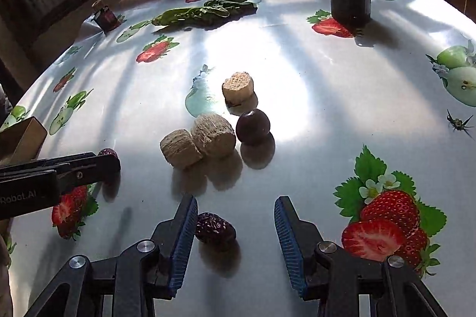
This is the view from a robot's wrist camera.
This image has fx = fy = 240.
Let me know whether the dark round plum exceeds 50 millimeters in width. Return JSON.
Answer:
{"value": false}
